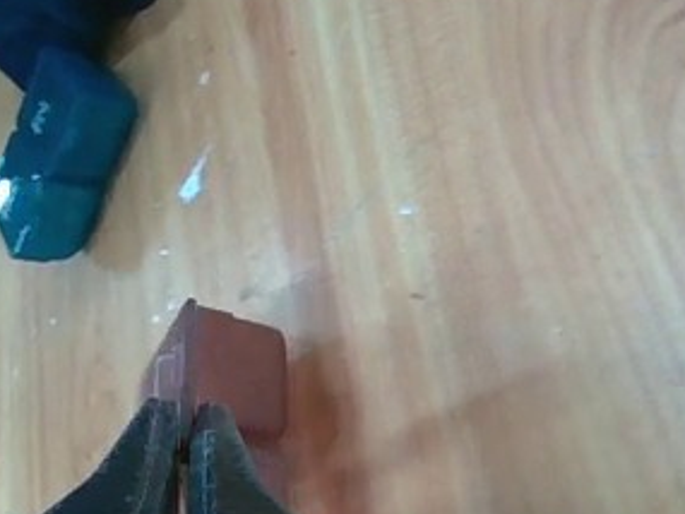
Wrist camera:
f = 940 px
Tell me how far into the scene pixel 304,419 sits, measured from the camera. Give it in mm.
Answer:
Along the camera's viewing axis, pixel 304,419 is 199 mm out.
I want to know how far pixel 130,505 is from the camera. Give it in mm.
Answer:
The distance between the lens and pixel 130,505 is 98 mm.
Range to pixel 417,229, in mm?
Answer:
From the lens, pixel 417,229 is about 183 mm away.
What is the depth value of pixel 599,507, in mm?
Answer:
Pixel 599,507 has a depth from the camera of 145 mm.
